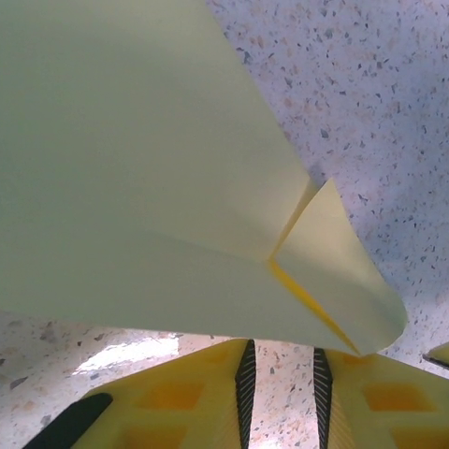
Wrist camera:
| required lateral move for the paper located at (x=145, y=184) | left |
| fingers-to-paper located at (x=145, y=184) vertical offset, tool frame (millimeters) | up 35 |
| gripper approach distance the paper located at (x=145, y=184) (millimeters) | 30 |
